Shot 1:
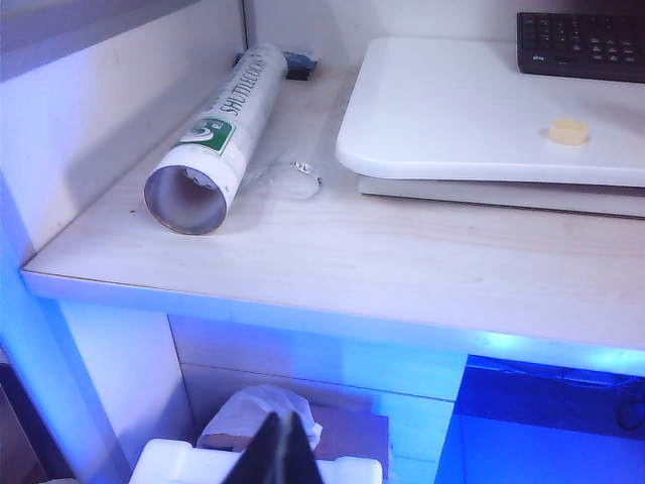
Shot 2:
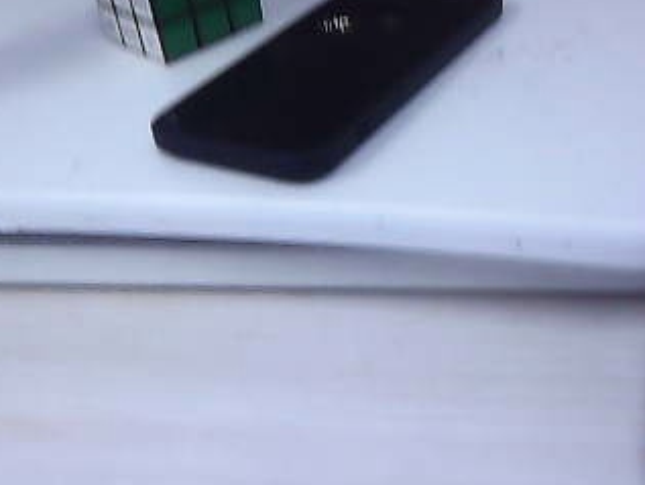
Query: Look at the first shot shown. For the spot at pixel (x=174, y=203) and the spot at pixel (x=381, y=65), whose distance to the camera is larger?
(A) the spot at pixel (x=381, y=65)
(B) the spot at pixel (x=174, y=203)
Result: A
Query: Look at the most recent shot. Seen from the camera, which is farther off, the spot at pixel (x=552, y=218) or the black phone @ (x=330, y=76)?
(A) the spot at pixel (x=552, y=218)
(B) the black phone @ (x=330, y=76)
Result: B
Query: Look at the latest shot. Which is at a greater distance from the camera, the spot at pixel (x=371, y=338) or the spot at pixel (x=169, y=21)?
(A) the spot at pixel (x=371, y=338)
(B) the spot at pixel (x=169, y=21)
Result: B
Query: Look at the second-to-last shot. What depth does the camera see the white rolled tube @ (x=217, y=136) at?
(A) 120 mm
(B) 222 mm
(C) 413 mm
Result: C
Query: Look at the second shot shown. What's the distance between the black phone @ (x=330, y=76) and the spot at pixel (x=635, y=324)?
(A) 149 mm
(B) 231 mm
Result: A
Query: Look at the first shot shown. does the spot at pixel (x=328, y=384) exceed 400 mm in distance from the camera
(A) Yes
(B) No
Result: A
